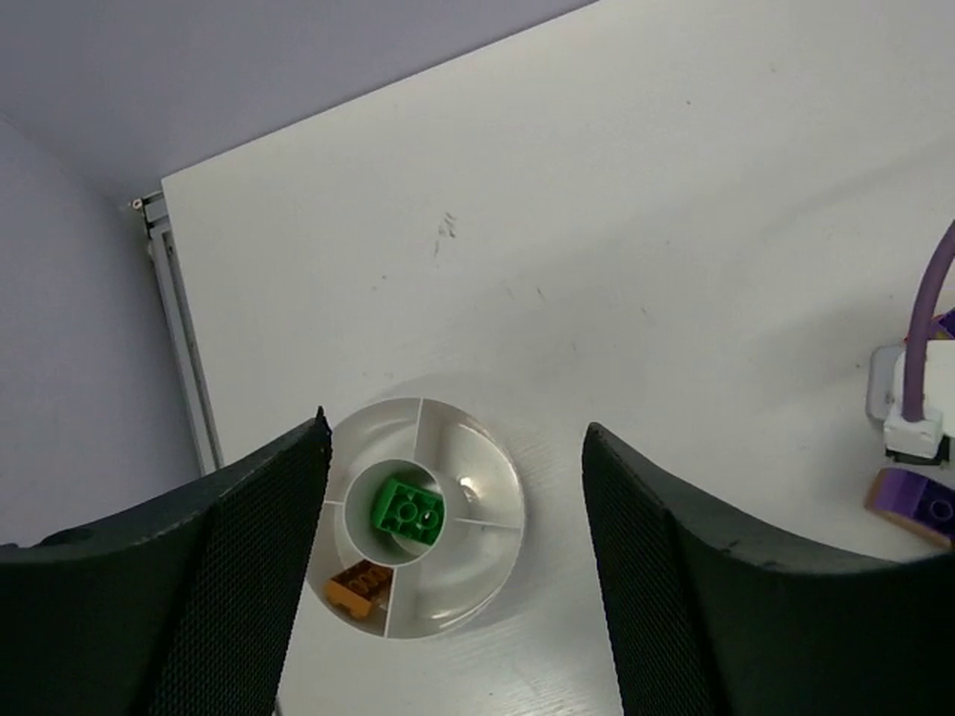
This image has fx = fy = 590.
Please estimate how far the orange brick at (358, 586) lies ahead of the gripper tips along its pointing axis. 1.6 in
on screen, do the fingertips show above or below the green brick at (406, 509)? above
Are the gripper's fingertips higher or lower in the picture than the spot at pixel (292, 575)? higher
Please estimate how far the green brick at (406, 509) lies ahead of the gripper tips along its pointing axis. 3.5 in
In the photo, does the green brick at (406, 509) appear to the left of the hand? yep
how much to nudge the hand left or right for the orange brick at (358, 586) left 2.7 in
